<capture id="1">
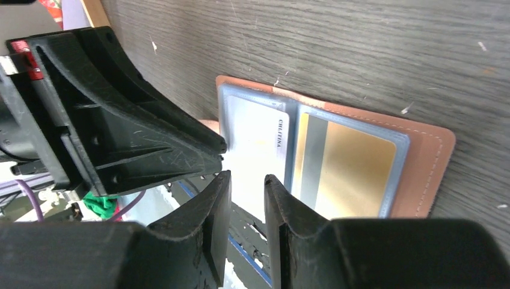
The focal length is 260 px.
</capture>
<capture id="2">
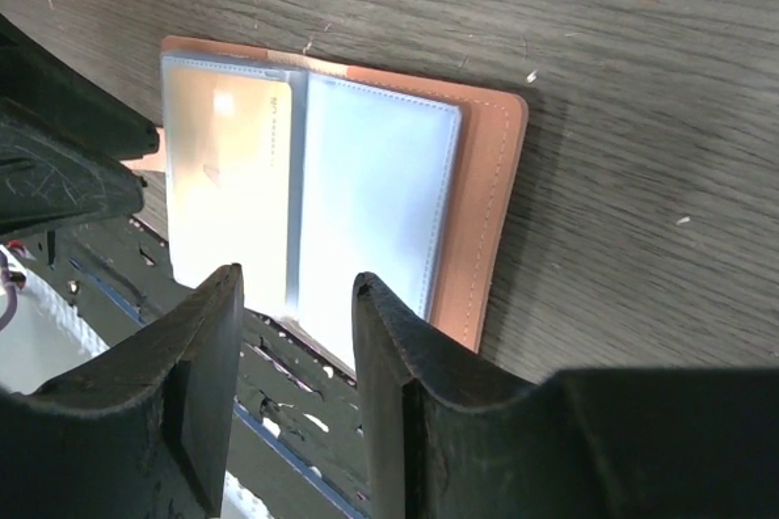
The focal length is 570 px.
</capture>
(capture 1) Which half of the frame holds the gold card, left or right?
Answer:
right
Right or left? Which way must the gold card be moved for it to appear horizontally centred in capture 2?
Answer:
right
